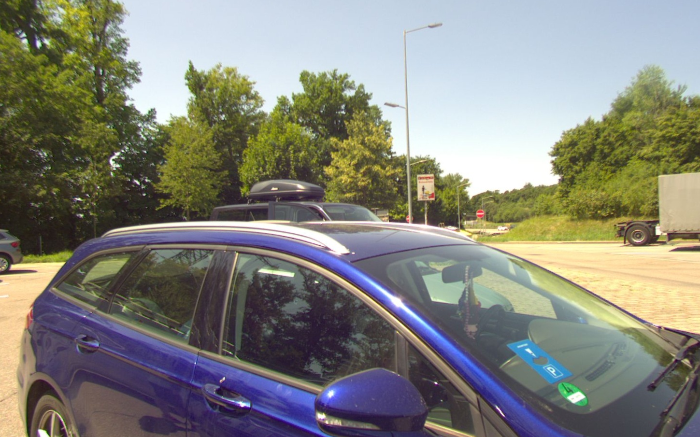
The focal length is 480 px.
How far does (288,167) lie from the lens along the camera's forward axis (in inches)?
1359

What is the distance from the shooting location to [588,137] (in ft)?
154

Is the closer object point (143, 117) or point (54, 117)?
point (54, 117)

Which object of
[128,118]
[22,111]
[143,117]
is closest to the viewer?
[22,111]

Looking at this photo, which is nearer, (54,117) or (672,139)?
(54,117)

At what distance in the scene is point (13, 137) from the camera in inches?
995

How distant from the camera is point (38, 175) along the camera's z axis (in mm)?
24680

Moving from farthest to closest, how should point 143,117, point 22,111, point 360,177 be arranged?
1. point 143,117
2. point 22,111
3. point 360,177

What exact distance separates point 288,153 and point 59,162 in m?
15.0

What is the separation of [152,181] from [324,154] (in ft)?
115

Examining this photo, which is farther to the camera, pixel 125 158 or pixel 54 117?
pixel 125 158

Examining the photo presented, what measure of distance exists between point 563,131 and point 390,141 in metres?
35.6

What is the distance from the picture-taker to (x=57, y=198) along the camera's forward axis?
27.1 metres

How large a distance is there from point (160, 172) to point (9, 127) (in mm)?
12433

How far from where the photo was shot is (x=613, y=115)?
59589 mm

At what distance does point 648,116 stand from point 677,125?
7.31 meters

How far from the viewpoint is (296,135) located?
36.4 m

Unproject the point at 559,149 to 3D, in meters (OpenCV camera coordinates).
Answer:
(21.27, -6.80, 49.77)

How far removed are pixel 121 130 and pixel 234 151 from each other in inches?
495

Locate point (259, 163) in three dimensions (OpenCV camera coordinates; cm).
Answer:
(-678, -399, 3569)

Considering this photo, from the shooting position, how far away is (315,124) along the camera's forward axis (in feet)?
230

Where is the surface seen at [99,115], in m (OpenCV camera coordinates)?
(-16.53, -6.60, 31.31)

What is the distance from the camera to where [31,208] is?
96.1ft
